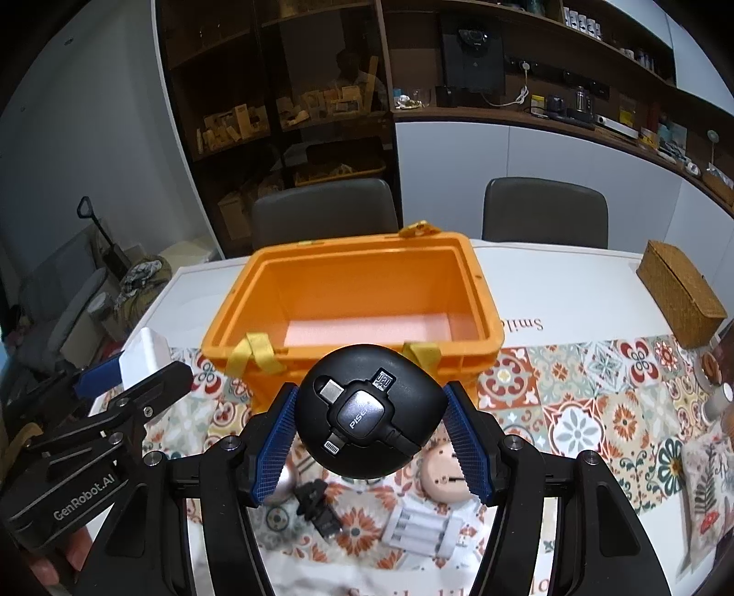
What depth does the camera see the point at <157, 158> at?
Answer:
43.0 inches
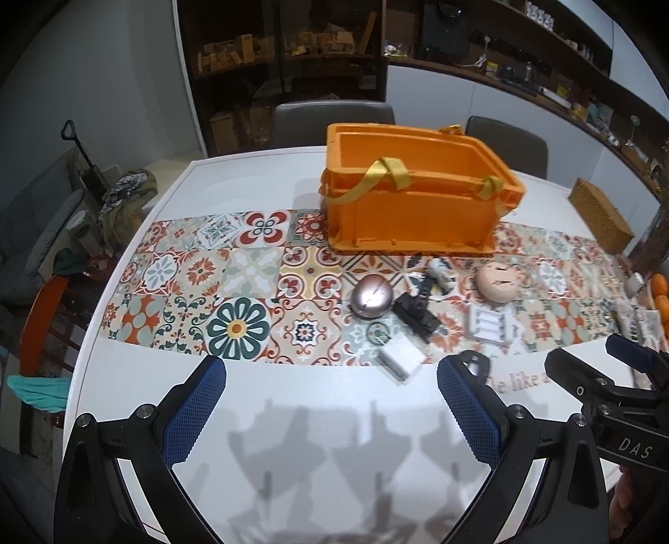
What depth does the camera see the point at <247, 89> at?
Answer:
45.5 inches
